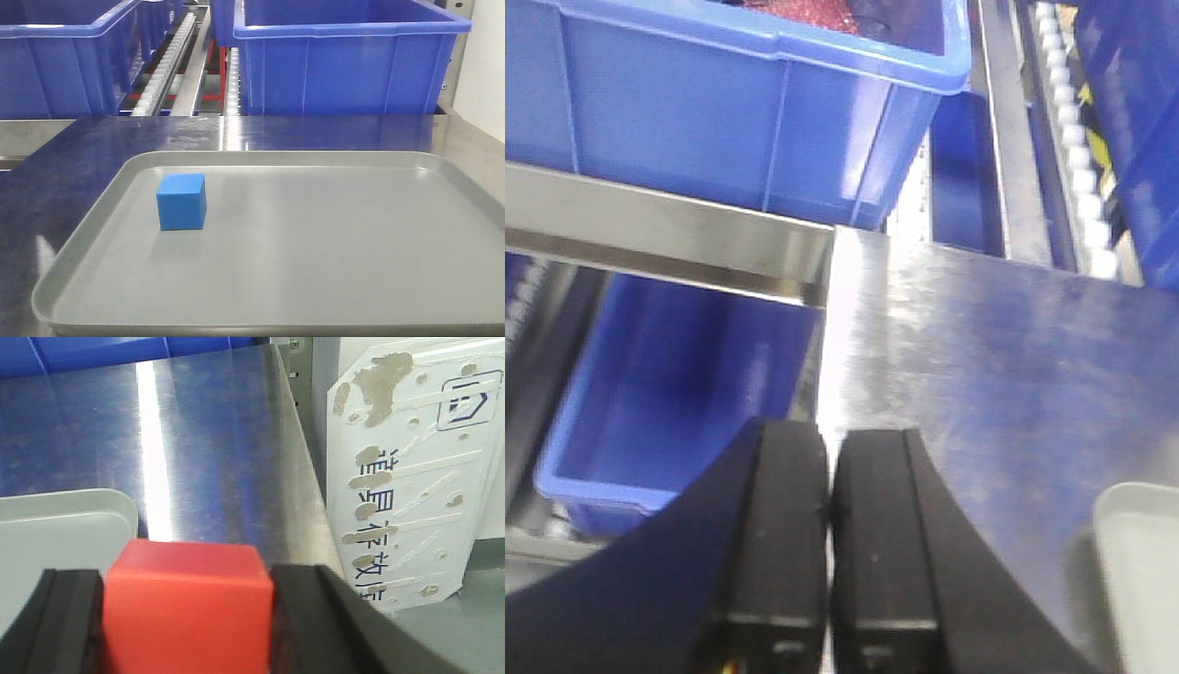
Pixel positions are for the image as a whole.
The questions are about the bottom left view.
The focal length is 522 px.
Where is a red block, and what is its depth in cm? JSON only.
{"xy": [187, 589], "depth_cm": 10.1}
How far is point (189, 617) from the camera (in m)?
0.101
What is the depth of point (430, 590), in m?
1.157
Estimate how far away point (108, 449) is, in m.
0.446
